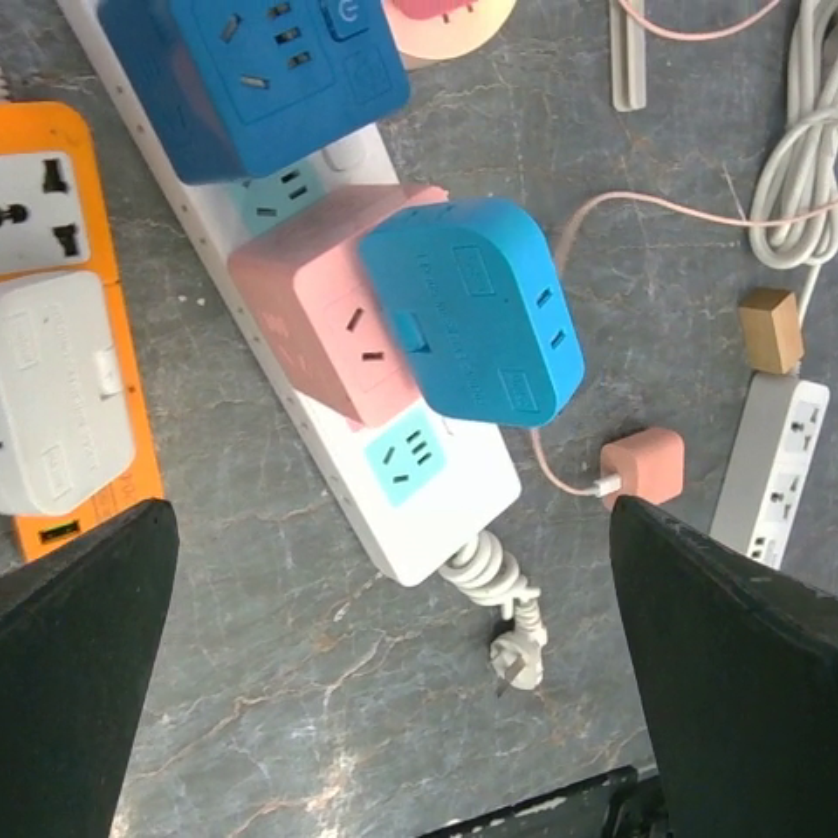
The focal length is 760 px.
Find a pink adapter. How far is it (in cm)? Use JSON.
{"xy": [297, 271], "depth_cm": 21.7}
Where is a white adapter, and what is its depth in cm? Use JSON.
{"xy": [30, 362], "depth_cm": 19.9}
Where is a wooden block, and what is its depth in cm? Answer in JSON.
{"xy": [770, 306], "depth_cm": 47.1}
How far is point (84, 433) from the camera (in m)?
0.222
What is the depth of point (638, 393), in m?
0.451
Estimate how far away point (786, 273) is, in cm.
50.1
